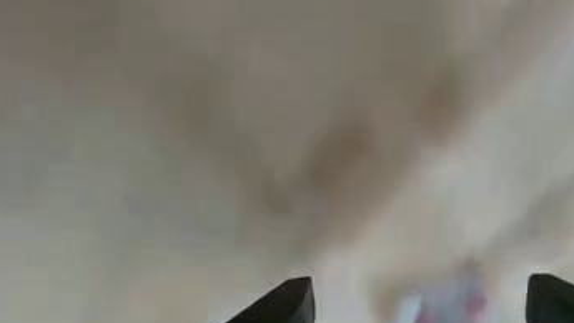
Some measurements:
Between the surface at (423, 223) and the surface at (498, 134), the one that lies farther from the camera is the surface at (423, 223).
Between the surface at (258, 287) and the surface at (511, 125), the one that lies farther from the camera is the surface at (258, 287).
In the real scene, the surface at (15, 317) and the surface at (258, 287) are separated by 52mm, point to point.
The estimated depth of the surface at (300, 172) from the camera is 106mm.
